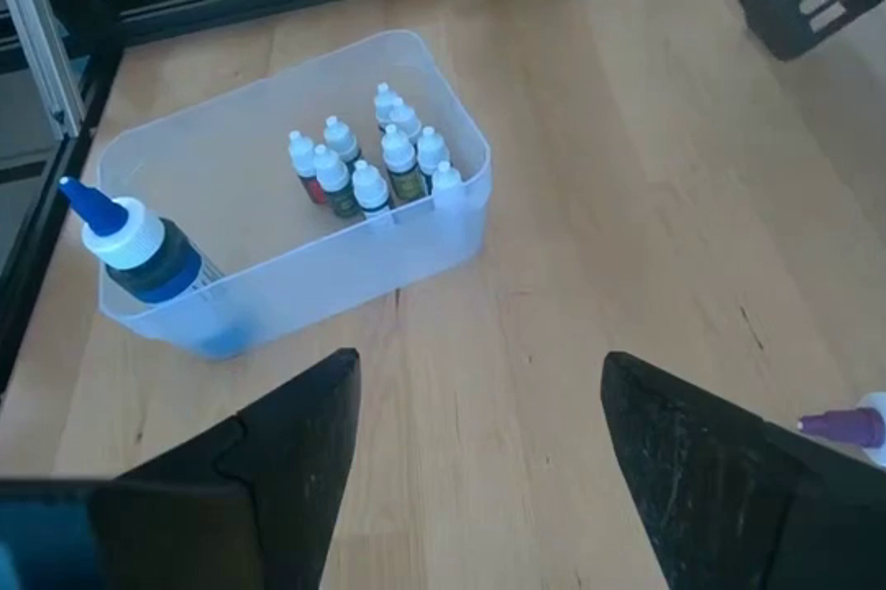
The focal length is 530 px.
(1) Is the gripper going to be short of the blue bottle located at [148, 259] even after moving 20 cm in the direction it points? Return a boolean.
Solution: false
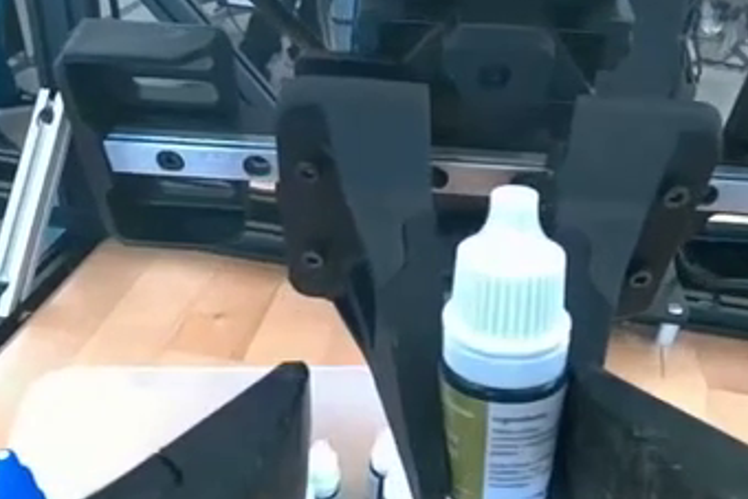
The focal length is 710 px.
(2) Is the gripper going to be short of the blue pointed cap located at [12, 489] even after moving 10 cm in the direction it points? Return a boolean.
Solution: false
